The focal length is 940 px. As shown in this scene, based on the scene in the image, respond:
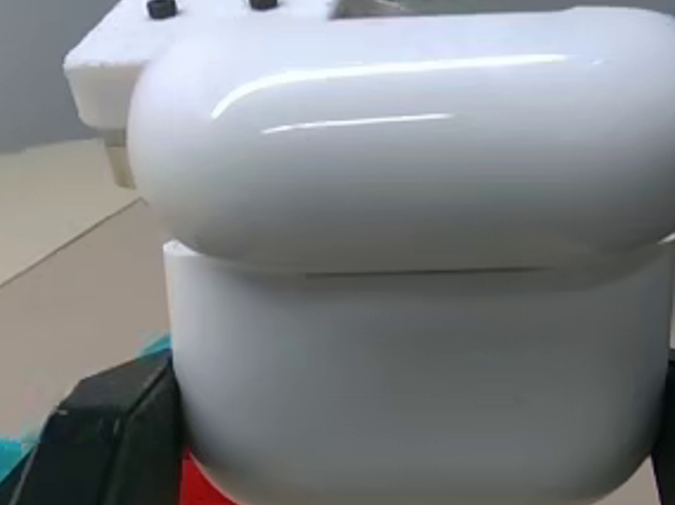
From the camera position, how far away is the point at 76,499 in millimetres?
67

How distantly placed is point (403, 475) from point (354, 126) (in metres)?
0.035

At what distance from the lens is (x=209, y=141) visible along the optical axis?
75 millimetres

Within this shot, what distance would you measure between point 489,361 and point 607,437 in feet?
0.046

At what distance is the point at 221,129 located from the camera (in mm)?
75

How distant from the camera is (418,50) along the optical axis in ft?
0.247

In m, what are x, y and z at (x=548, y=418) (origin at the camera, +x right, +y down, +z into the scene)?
(0.020, 0.016, 0.087)

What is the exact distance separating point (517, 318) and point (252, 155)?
1.09 inches

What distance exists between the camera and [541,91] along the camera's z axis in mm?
73

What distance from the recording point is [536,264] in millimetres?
79

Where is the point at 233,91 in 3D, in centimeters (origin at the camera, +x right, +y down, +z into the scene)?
(-0.8, -1.3, 7.6)

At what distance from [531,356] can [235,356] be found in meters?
0.027

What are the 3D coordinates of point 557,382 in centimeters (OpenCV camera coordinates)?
(2.0, 1.2, 8.5)

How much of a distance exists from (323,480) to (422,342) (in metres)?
0.018

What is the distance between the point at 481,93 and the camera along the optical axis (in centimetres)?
7.3

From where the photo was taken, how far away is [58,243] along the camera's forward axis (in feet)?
1.840

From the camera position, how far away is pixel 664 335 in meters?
0.088
